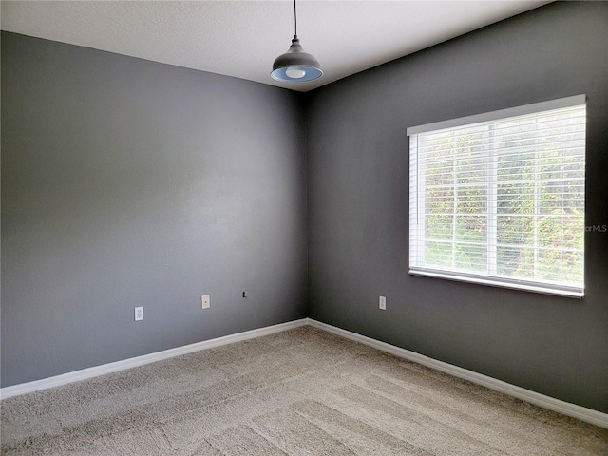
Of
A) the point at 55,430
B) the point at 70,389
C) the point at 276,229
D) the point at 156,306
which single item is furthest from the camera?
the point at 276,229

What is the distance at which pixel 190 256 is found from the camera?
12.8ft

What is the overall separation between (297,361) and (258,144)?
2146 millimetres

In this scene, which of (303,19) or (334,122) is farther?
(334,122)

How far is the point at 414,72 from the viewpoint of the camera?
138 inches

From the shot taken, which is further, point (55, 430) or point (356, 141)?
point (356, 141)

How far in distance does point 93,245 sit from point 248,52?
6.51ft

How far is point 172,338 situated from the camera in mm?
3799

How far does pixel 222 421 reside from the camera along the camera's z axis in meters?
2.64

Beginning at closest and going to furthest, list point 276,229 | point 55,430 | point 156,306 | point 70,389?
point 55,430 < point 70,389 < point 156,306 < point 276,229

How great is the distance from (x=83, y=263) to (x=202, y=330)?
1.23m

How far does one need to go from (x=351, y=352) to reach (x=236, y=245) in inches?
59.1

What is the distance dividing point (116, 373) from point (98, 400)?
479 millimetres

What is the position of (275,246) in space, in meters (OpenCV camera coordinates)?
(-0.30, 0.20, 4.47)

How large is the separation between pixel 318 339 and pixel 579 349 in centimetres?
224

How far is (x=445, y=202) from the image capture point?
11.1 feet

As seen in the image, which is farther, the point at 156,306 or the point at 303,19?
the point at 156,306

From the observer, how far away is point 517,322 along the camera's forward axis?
2.91 m

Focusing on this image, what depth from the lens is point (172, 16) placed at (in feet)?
9.12

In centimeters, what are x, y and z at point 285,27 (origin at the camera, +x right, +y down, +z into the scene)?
(-13, -140, 294)

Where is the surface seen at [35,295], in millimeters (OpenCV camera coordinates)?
(-1983, 502, 3125)

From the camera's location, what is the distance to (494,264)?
10.1 ft

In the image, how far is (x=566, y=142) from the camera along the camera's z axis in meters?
2.68
